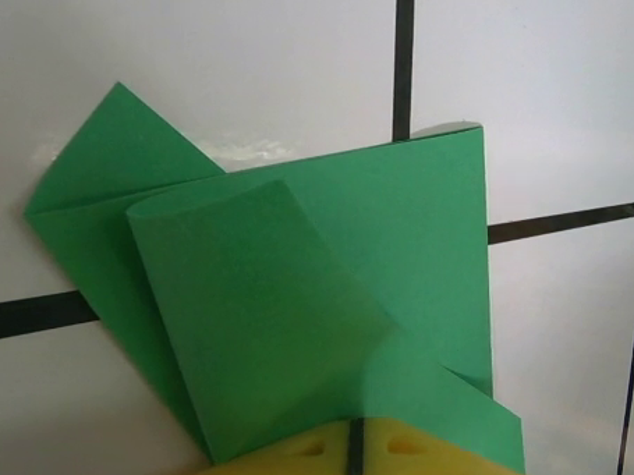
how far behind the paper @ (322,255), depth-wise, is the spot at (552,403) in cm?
Approx. 5.1 cm.
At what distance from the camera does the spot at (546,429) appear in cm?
Approx. 13.5 cm.
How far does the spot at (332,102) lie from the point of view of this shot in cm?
Approx. 8.1 cm.
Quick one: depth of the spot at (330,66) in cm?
Approx. 8.0 cm.
